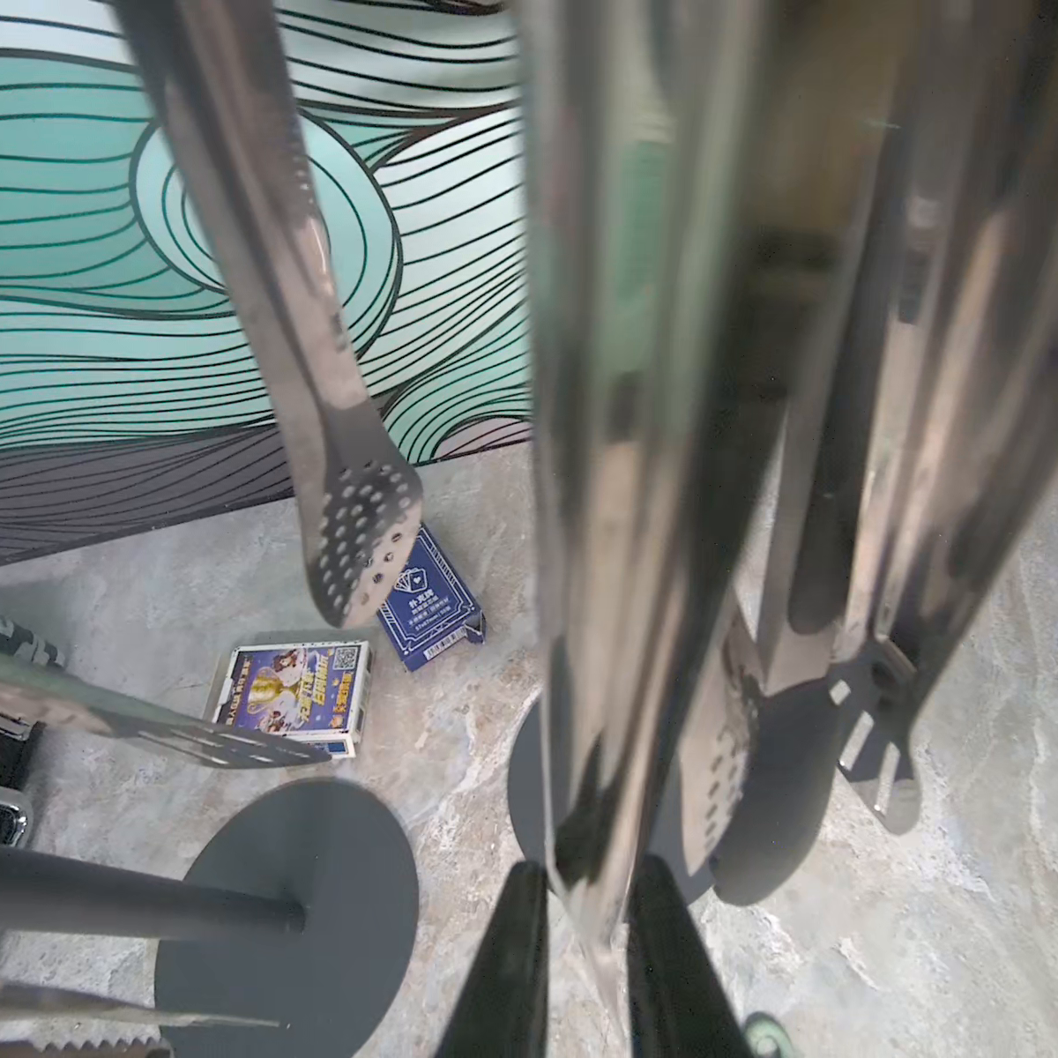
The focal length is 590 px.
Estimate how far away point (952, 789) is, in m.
0.35
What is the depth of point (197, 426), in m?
0.45
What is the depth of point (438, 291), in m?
0.42
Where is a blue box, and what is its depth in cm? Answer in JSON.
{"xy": [428, 614], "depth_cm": 40.3}
